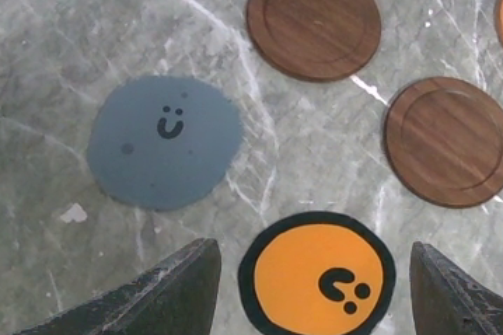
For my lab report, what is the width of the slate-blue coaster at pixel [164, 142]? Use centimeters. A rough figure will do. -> about 8 centimeters
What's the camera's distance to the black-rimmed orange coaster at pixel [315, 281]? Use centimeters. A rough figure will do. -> about 32 centimeters
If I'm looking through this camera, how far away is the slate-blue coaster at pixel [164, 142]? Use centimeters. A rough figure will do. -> about 33 centimeters
